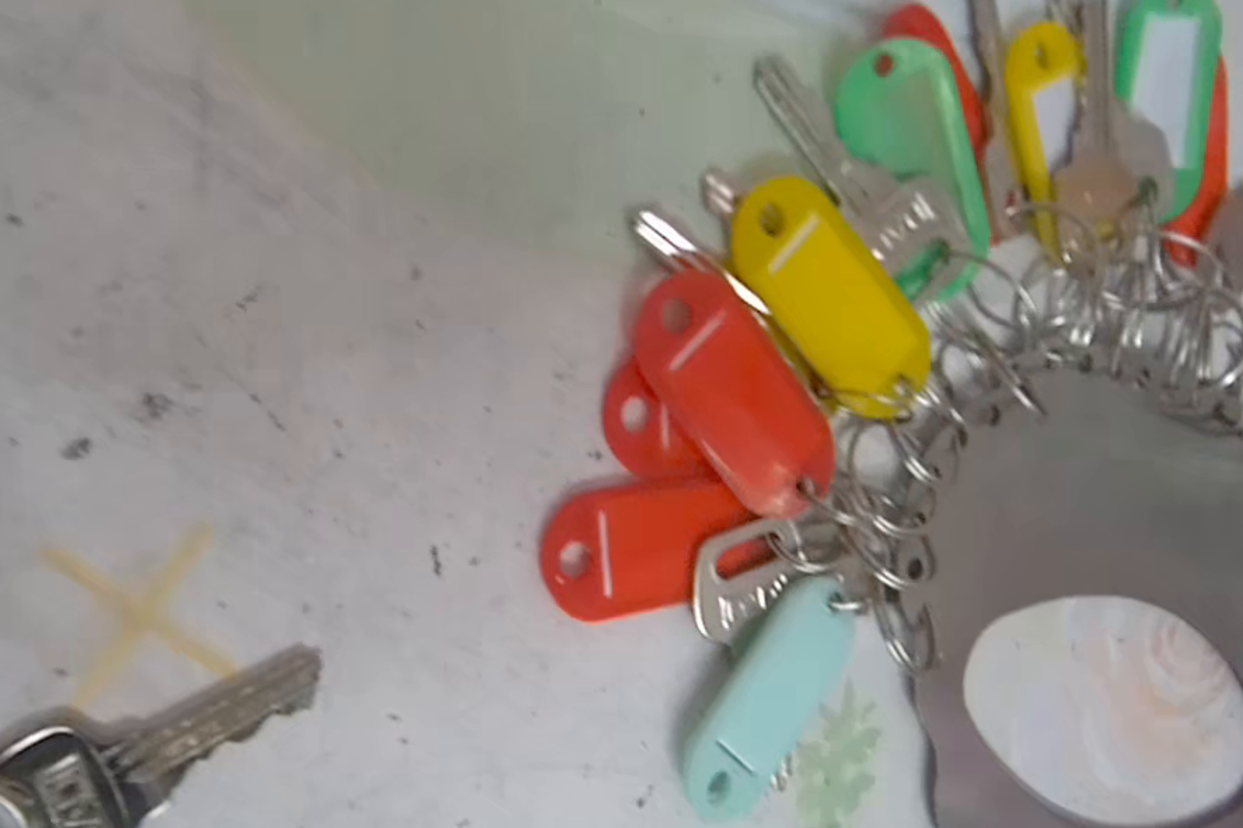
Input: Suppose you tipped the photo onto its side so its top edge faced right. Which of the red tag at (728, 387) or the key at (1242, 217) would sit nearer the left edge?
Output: the red tag
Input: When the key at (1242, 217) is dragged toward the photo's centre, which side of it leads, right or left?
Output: left
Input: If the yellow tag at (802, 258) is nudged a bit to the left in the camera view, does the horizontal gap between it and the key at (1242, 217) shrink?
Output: no
